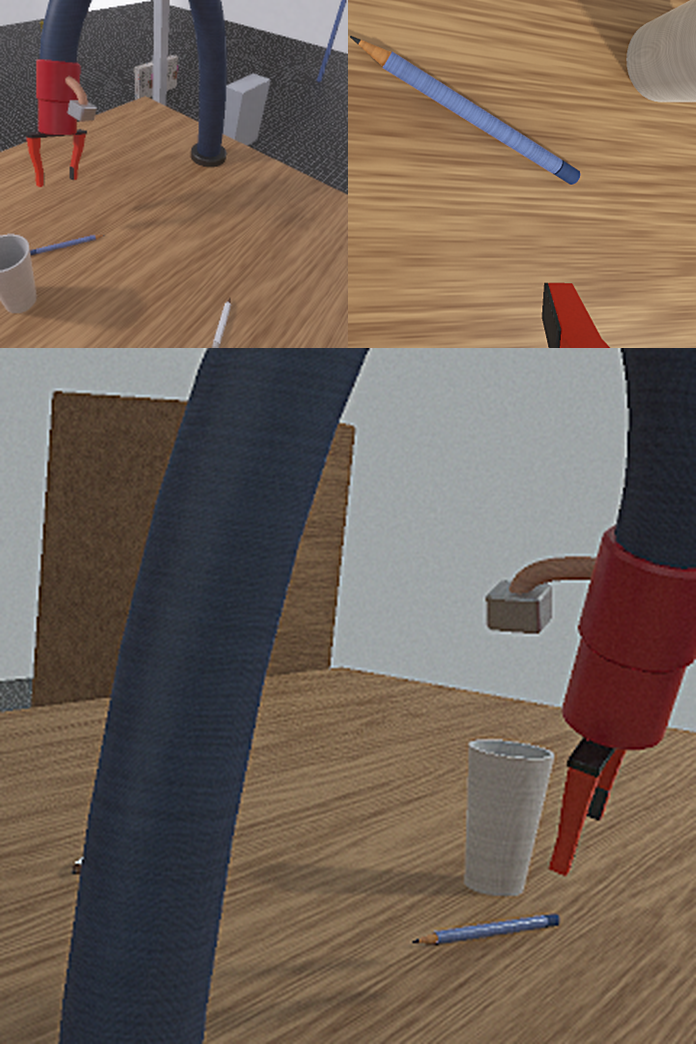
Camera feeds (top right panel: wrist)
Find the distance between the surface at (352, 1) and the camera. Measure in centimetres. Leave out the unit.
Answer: 20.9
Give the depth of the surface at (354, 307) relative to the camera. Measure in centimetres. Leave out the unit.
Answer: 21.7
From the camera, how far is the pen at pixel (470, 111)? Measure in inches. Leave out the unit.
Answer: 8.9
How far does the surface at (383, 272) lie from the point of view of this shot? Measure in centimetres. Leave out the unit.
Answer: 22.2
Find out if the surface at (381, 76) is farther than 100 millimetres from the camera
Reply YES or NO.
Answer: YES
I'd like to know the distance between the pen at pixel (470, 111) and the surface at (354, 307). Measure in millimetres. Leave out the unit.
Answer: 112
